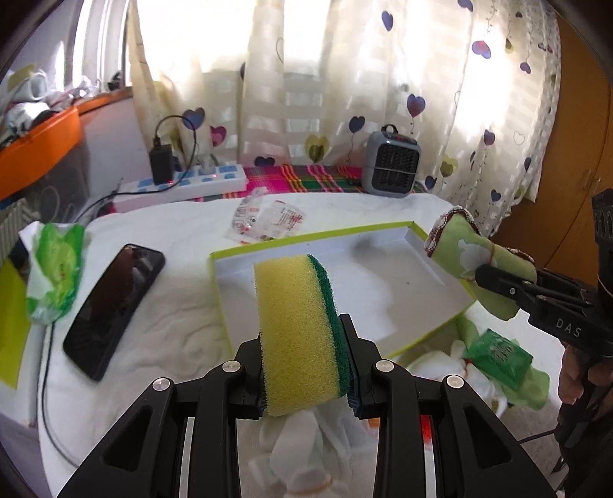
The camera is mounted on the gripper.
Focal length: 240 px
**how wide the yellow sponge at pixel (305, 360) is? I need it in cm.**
Around 2.9 cm.

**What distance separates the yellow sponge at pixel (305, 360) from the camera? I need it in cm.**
Around 7.3 cm.

